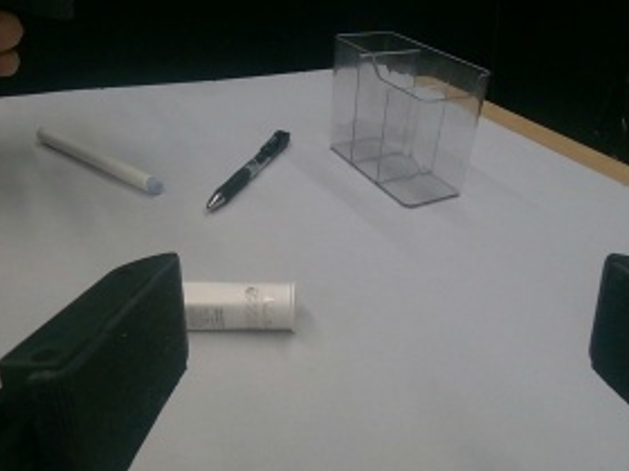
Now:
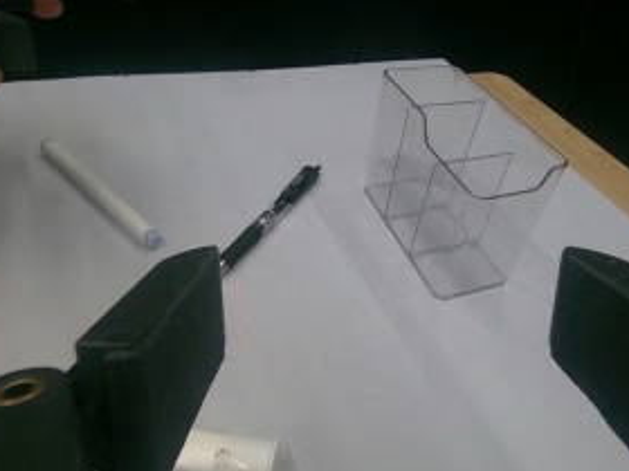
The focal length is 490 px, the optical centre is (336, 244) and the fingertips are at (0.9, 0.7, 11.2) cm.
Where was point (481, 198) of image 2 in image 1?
[427, 101]
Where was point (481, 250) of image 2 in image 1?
[435, 176]
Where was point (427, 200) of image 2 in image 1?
[383, 149]
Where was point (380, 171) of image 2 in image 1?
[341, 134]
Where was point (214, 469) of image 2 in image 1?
[246, 301]
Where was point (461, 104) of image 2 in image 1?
[404, 54]
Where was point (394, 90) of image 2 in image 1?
[346, 50]
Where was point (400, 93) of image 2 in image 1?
[352, 49]
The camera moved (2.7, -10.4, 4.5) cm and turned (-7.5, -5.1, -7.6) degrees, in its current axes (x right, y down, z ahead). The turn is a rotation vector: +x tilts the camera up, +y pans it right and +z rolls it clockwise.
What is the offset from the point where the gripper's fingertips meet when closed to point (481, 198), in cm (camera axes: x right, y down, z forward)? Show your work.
In image 1: (427, 101)
Lens distortion: small
Corrected for the turn = (427, 101) rotated by (7.5, 5.1, 7.6) degrees = (503, 42)
Parallax in y = 42 - 198 = -156 px
Pixels from centre = 42 - 244 = -202 px
Depth = (focal length × move down - pixels from centre × move ahead) / parallax = (490 × (-10.4) - (-202) × 4.5) / (-156) = (-5096 - (-909)) / (-156) = -4187 / (-156) = 26.8 cm
Right of the camera = (x - centre x) × depth / focal length = (481 - 336) × 26.8 / 490 = 7.9 cm
Down from the camera = (y - centre y) × depth / focal length = (198 - 244) × 26.8 / 490 = -2.5 cm
From the fingertips = (right, down, depth) - fingertips = (7.9, -2.5, 26.8) - (0.9, 0.7, 11.2) = (7.0, -3.2, 15.6) cm
Between the fingers? no
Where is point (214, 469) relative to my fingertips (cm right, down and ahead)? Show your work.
In image 1: (246, 301)
Lens distortion: small
Corrected for the turn = (246, 301) rotated by (7.5, 5.1, 7.6) degrees = (288, 227)
Parallax in y = 227 - 469 = -242 px
Pixels from centre = 227 - 244 = -17 px
Depth = (focal length × move down - pixels from centre × move ahead) / parallax = (490 × (-10.4) - (-17) × 4.5) / (-242) = (-5096 - (-76.5)) / (-242) = -5019.5 / (-242) = 20.7 cm
Right of the camera = (x - centre x) × depth / focal length = (214 - 336) × 20.7 / 490 = -5.2 cm
Down from the camera = (y - centre y) × depth / focal length = (469 - 244) × 20.7 / 490 = 9.5 cm
From the fingertips = (right, down, depth) - fingertips = (-5.2, 9.5, 20.7) - (0.9, 0.7, 11.2) = (-6.1, 8.8, 9.5) cm
Between the fingers? no
